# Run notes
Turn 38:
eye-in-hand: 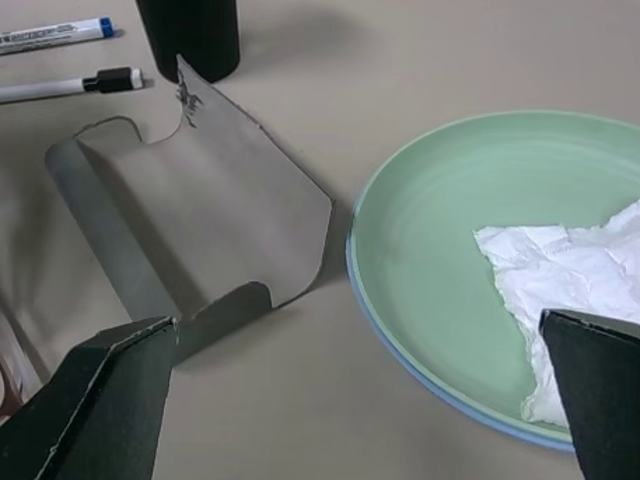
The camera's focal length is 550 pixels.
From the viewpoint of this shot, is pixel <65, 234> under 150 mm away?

no

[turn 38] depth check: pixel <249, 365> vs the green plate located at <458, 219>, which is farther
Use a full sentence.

From the camera's viewpoint, the farther of pixel <249, 365> and the green plate located at <458, 219> is the green plate located at <458, 219>.

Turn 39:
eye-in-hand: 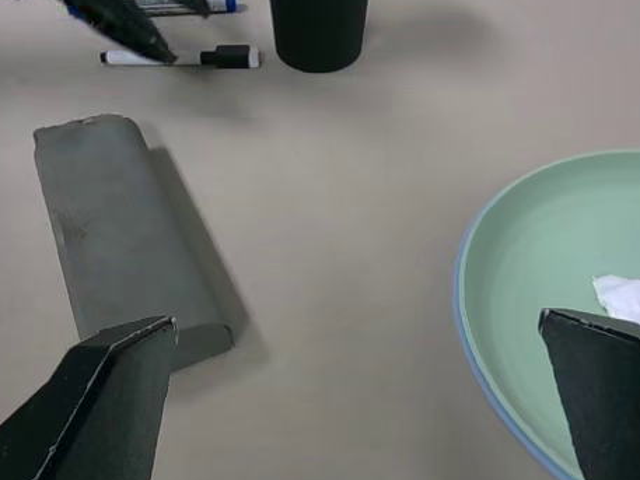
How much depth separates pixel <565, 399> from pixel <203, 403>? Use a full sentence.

The depth offset of pixel <203, 403> relative to pixel <565, 399> is 141 mm.

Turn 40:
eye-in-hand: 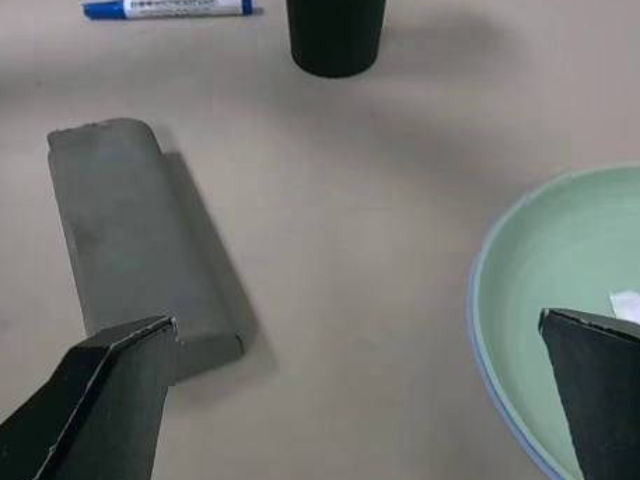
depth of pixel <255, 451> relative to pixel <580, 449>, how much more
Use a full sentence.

Relative to the camera, pixel <255, 451> is deeper than pixel <580, 449> by 132 mm.

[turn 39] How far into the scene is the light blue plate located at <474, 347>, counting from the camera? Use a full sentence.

The light blue plate located at <474, 347> lies at roughly 223 mm from the camera.

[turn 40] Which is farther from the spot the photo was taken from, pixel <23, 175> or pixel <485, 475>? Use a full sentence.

Between pixel <23, 175> and pixel <485, 475>, the greater distance from the camera belongs to pixel <23, 175>.

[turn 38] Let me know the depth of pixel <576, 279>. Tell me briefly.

In camera coordinates, pixel <576, 279> has a depth of 254 mm.

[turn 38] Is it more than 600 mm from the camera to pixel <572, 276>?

no

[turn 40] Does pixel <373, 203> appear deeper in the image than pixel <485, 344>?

yes

